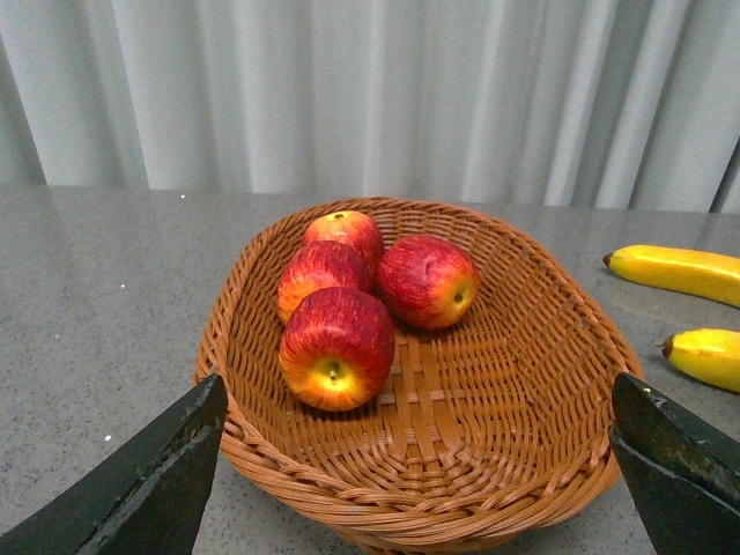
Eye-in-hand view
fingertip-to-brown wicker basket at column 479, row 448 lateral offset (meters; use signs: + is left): -0.053
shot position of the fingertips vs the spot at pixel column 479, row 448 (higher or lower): higher
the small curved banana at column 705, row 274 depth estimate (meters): 0.425
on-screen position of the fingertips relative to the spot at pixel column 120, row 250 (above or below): below
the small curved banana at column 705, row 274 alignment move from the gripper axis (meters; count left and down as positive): (-0.304, 0.135)
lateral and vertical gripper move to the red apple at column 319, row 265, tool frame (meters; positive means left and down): (0.042, 0.073)
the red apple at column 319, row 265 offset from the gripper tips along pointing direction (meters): 0.195
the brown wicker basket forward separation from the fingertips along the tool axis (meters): 0.099
